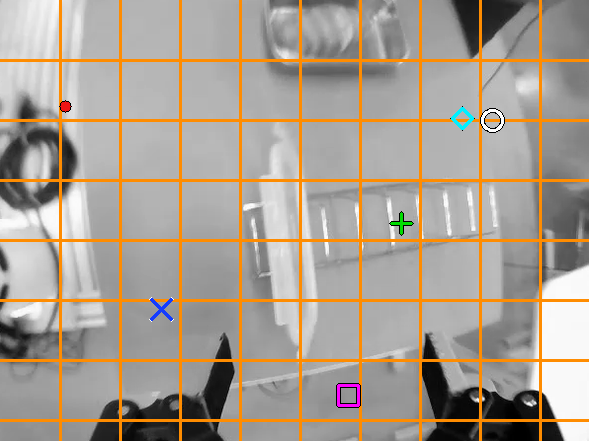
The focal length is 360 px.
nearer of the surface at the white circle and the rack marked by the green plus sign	the rack marked by the green plus sign
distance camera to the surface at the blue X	41.5 cm
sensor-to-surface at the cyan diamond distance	45.8 cm
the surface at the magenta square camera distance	123.7 cm
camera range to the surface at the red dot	53.5 cm
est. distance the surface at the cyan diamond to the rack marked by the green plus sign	17.9 cm
